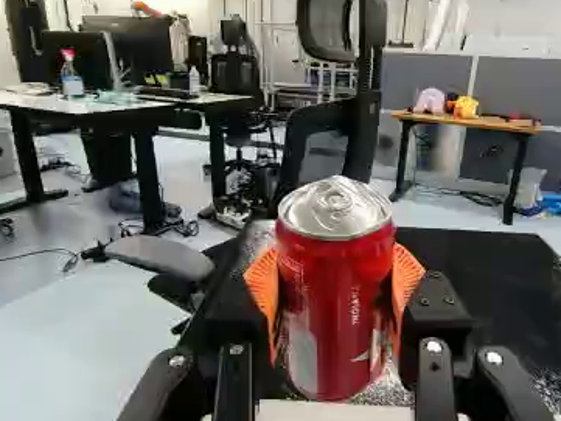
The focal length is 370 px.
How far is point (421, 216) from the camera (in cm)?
287.1
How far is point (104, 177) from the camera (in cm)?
317.8
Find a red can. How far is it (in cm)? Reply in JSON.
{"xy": [336, 229], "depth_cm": 15.5}
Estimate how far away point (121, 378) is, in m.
1.257
